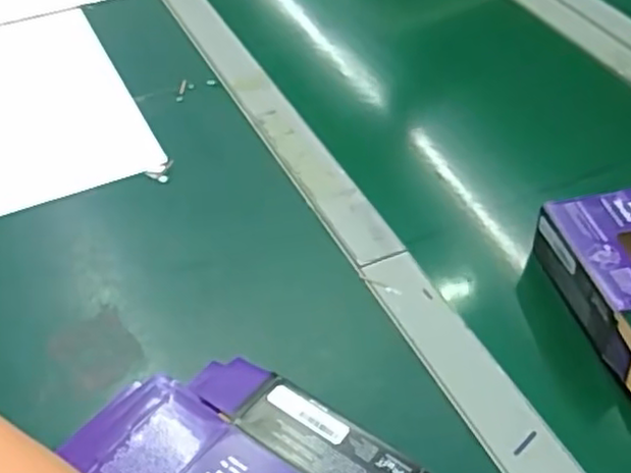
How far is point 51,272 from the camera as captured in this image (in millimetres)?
506

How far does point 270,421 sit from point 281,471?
0.032m

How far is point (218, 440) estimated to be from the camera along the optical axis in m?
0.400

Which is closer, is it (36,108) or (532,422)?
(532,422)

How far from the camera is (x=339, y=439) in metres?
0.402

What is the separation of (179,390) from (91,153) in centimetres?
48.2

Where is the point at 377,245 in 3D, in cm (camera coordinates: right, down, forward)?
(4.5, 0.6, 52.3)

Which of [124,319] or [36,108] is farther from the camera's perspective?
[36,108]

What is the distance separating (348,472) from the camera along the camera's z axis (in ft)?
1.267

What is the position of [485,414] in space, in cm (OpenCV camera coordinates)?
(10.1, 10.5, 43.0)

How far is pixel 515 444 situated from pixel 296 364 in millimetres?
140

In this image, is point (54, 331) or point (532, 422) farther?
point (54, 331)

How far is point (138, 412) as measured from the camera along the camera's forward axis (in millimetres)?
418

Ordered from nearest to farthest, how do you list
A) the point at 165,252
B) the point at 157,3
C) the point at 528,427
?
the point at 528,427 → the point at 165,252 → the point at 157,3

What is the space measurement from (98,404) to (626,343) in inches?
12.31

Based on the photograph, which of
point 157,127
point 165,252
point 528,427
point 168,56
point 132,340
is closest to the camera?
point 528,427

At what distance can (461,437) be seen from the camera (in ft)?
1.388

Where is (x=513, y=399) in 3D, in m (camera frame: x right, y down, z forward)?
(0.119, 0.098, 0.438)

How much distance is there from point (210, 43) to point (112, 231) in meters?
0.277

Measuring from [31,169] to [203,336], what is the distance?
17.87 inches

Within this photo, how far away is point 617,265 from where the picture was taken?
455 millimetres

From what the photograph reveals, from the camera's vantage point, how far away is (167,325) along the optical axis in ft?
1.572

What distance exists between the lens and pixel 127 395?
432 mm
